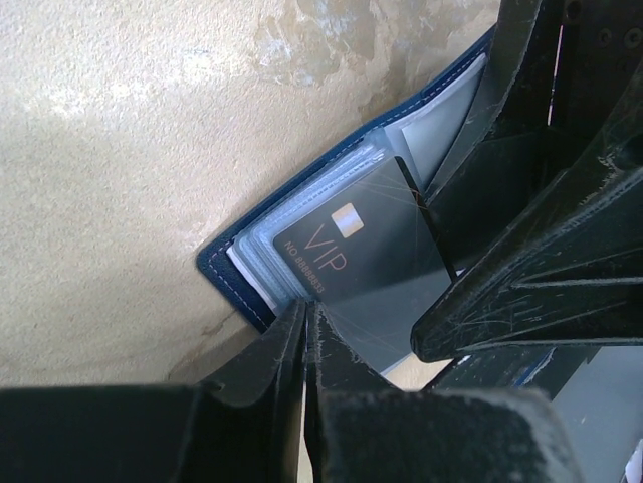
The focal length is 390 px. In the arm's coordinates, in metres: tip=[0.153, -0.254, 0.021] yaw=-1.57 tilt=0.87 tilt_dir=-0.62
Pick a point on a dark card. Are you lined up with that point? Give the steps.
Dark card: at (365, 256)
Where the gripper would land, going straight down: (292, 302)
Gap right in the image ≈ 0.020 m
Gap up in the image ≈ 0.020 m
Image right, in the arm's axes = (cos(yaw), sin(yaw)) = (cos(-1.57), sin(-1.57)) = (0.001, -1.000)
Image up, in the arm's axes = (-sin(yaw), cos(yaw)) = (1.000, 0.001)
Move = gap right × image right + gap up × image up = 0.020 × (0.001, -1.000) + 0.020 × (1.000, 0.001) = (0.020, -0.020) m
New position = tip + move = (0.153, -0.254) + (0.020, -0.020) = (0.173, -0.274) m
Distance to move = √(0.020² + (-0.020)²) = 0.028 m
Lined up (within 0.02 m)? 0.028 ≥ 0.02, so no
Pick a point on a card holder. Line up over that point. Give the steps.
Card holder: at (215, 266)
Where the gripper would land, going straight down: (292, 302)
Gap right in the image ≈ -0.031 m
Gap up in the image ≈ 0.019 m
Image right, in the arm's axes = (cos(yaw), sin(yaw)) = (cos(-1.57), sin(-1.57)) = (0.001, -1.000)
Image up, in the arm's axes = (-sin(yaw), cos(yaw)) = (1.000, 0.001)
Move = gap right × image right + gap up × image up = -0.031 × (0.001, -1.000) + 0.019 × (1.000, 0.001) = (0.019, 0.031) m
New position = tip + move = (0.153, -0.254) + (0.019, 0.031) = (0.172, -0.223) m
Distance to move = √(0.019² + 0.031²) = 0.036 m
Lined up before the move (within 0.02 m)? 0.036 ≥ 0.02, so no
